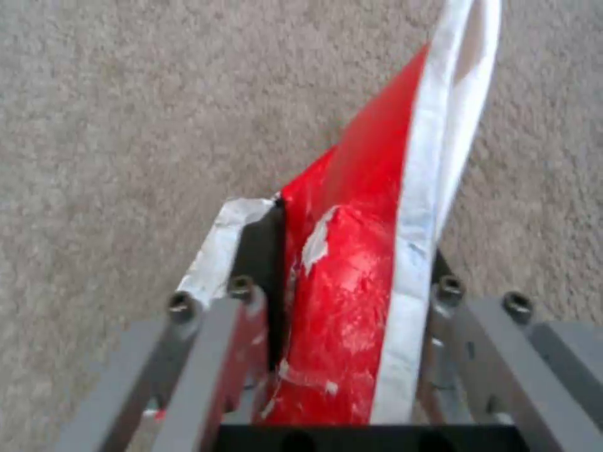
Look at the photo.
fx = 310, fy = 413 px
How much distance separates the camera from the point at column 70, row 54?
Approximately 14 centimetres.
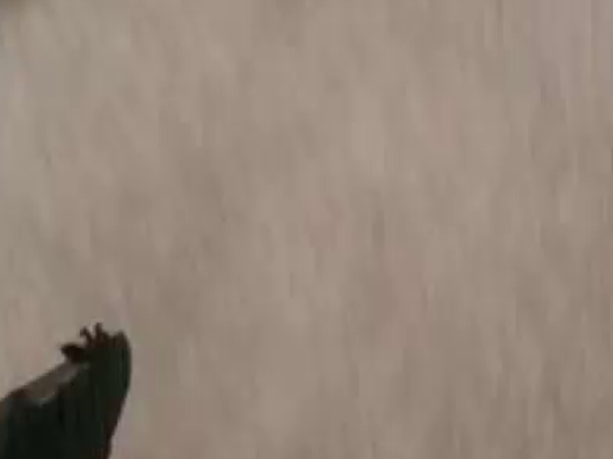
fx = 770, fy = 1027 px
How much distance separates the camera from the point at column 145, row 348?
Approximately 25 centimetres.
